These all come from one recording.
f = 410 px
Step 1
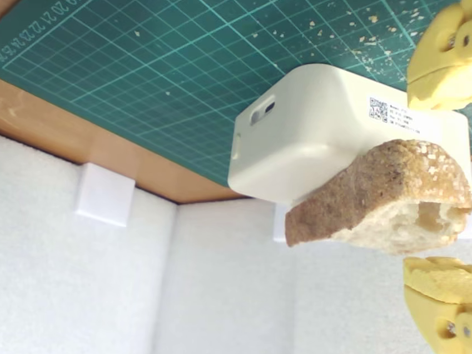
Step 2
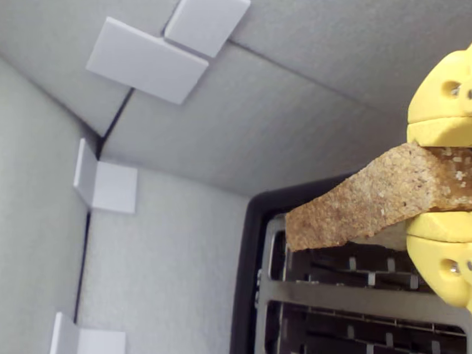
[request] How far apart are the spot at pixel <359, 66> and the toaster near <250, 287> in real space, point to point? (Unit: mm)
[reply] About 252 mm.
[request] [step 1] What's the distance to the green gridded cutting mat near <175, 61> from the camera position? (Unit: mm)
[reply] About 279 mm.
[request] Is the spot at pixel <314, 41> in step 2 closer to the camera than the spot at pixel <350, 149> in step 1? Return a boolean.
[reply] False
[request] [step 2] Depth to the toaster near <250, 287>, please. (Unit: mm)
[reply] About 435 mm.
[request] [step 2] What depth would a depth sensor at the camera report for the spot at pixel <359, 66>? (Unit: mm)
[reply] About 433 mm.
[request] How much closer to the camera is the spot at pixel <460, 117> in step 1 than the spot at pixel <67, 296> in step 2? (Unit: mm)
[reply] 96 mm.
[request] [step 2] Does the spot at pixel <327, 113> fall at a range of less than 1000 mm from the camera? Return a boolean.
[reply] True
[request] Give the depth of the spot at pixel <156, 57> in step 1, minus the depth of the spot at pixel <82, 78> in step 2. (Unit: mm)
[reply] -159 mm.
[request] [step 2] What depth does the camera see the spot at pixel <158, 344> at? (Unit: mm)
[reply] About 449 mm.
